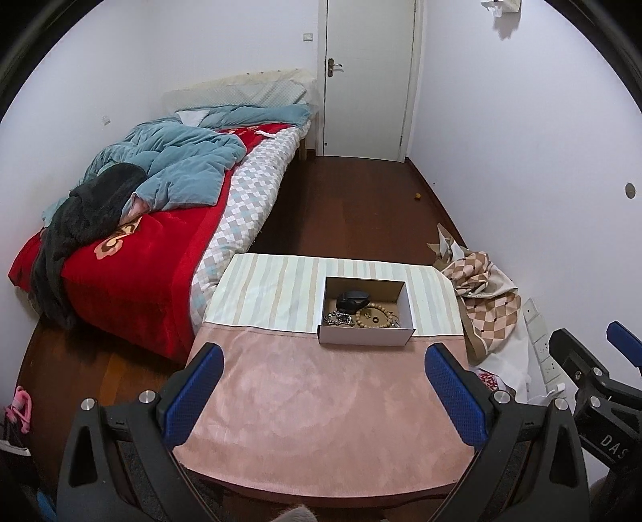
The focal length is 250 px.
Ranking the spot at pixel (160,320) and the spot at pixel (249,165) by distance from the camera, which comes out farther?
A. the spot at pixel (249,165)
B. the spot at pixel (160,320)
A

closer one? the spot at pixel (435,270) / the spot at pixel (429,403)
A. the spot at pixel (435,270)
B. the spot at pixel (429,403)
B

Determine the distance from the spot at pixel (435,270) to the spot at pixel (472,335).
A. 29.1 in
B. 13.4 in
B

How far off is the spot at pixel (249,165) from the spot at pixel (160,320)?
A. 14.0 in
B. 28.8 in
B

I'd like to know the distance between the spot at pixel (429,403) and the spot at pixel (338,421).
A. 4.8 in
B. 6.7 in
B

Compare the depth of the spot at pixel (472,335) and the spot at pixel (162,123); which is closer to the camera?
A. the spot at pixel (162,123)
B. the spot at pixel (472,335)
B

